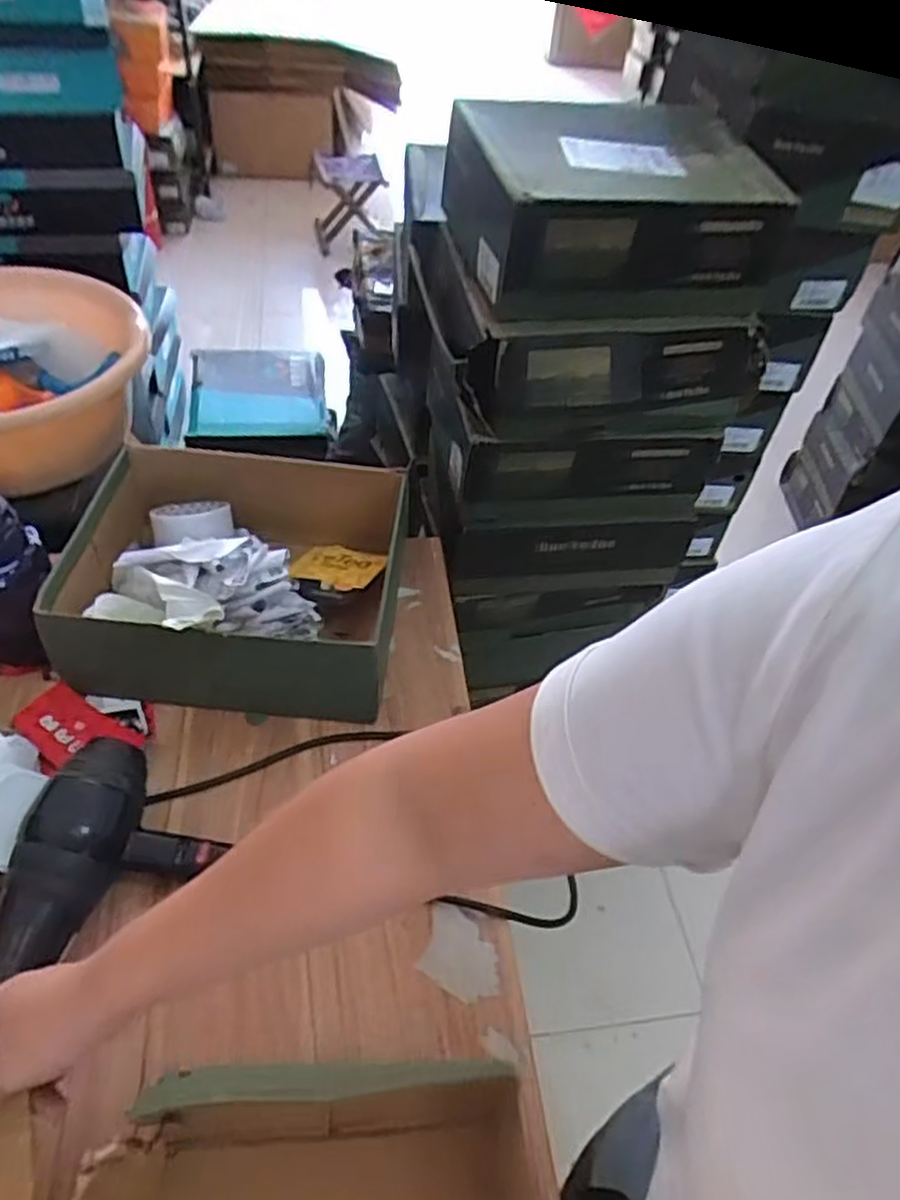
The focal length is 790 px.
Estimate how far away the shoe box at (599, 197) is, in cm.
90.9
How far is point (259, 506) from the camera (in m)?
0.787
